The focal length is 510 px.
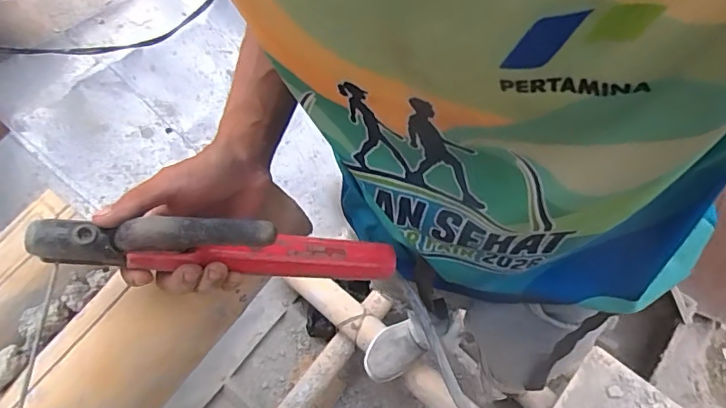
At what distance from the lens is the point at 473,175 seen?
284 mm

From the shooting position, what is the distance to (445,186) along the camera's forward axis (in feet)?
1.00

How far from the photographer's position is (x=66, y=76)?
3.684 feet

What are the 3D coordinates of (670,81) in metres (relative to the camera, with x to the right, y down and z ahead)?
(0.101, -0.040, 0.166)

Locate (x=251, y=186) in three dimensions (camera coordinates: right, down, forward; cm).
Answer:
(-9.1, -1.5, 41.4)

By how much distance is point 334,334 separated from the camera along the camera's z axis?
1421 millimetres

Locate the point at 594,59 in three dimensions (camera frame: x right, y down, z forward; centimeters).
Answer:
(7.8, -4.9, 17.1)

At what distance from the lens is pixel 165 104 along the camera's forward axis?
1.23 metres

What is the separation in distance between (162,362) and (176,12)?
1.09m

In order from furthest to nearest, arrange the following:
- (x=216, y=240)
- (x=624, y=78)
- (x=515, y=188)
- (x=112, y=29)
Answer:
(x=112, y=29)
(x=216, y=240)
(x=515, y=188)
(x=624, y=78)

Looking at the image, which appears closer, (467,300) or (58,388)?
(58,388)

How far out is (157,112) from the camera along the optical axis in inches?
47.97

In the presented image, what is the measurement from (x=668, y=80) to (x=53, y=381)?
1.431 ft

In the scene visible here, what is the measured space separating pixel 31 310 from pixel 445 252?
0.34 metres

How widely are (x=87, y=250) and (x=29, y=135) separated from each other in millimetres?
901

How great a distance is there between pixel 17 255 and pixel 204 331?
17.2 centimetres

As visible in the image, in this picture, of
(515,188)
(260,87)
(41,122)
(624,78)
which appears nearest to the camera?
(624,78)

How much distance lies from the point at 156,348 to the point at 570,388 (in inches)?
44.44

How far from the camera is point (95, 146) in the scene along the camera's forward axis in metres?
1.14

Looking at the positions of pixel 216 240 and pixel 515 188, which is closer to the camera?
pixel 515 188

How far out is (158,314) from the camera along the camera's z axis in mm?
417

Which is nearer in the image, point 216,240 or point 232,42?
point 216,240

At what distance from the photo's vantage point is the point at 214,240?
352 millimetres
